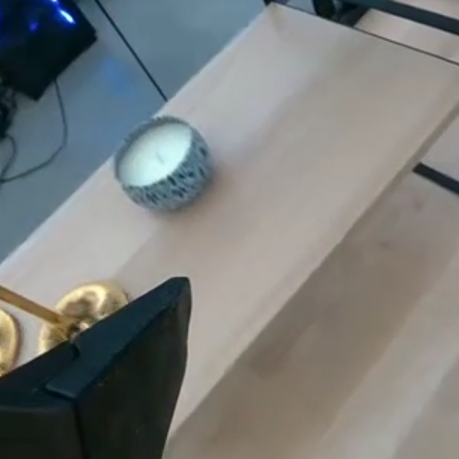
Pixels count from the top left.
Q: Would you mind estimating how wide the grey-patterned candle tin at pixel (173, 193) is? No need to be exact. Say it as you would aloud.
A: sixty millimetres
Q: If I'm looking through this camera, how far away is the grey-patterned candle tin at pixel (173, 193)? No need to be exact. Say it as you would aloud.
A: three hundred six millimetres
